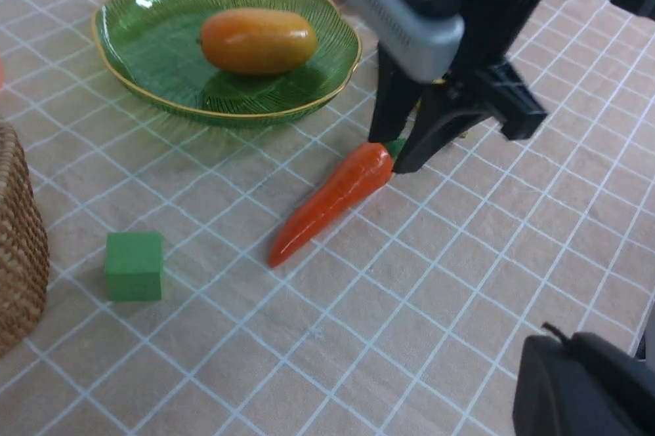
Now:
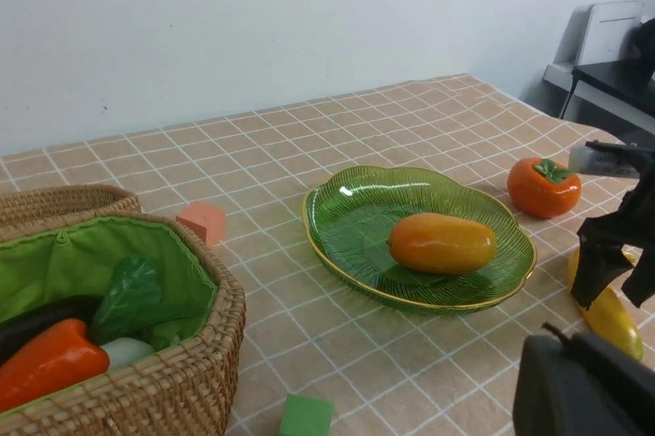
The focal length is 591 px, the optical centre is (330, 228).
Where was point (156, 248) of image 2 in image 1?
out of view
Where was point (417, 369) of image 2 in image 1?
[252, 184]
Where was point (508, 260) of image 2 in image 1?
[336, 56]
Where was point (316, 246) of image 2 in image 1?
[117, 71]
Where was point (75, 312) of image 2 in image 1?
out of view
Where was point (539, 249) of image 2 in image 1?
[366, 41]
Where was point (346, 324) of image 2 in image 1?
[170, 152]
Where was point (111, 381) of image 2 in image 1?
out of view
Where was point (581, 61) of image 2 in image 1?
out of view
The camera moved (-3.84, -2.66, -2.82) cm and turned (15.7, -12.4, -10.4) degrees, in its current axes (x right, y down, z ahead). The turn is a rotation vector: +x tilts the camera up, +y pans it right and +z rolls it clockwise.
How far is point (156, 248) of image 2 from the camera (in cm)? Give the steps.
Same point in image 1: out of view, so can't triangulate
Estimated depth ≈ 43.5 cm
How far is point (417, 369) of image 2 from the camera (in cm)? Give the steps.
Same point in image 1: (252, 184)
Lens distortion: small
Without the rotation = (252, 184) rotated by (-15.7, 12.4, 10.4) degrees = (375, 345)
Shift in x = 375 − 417 = -42 px
Pixels from centre = 375 − 330 = 45 px
Depth = (focal length × move right − pixels from centre × move ahead) ÷ shift = (591 × (-3.84) − 45 × (-2.82)) ÷ (-42) = (-2269.44 − (-126.9)) ÷ (-42) = -2142.54 ÷ (-42) = 51.0 cm
